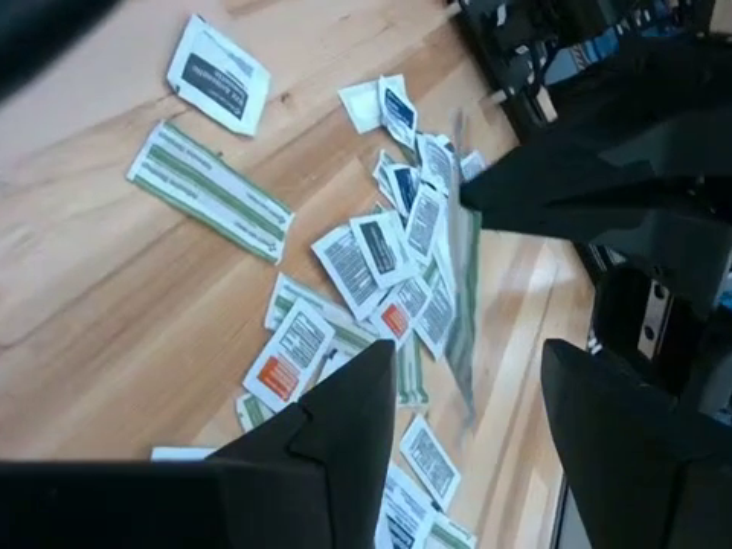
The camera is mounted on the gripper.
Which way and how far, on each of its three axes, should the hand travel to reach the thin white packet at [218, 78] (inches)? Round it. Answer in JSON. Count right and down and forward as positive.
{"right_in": -5, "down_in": -3, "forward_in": 8}
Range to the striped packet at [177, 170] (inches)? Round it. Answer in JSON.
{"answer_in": 10}
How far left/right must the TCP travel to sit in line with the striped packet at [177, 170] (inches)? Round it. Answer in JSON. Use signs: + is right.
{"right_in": -5}
